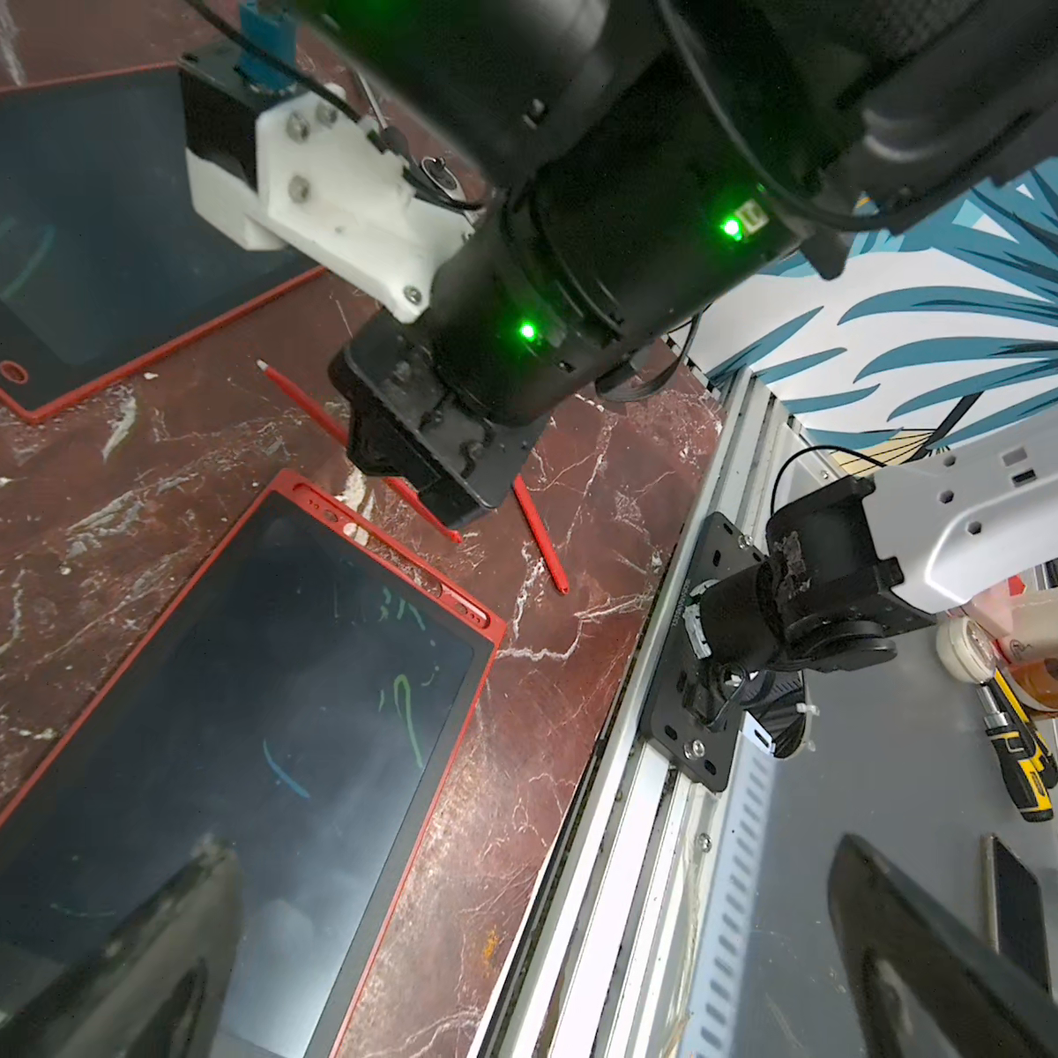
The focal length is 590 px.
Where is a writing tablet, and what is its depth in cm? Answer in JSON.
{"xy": [268, 736], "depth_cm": 25.3}
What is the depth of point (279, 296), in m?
0.343
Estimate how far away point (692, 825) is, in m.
0.361
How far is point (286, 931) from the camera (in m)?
0.232
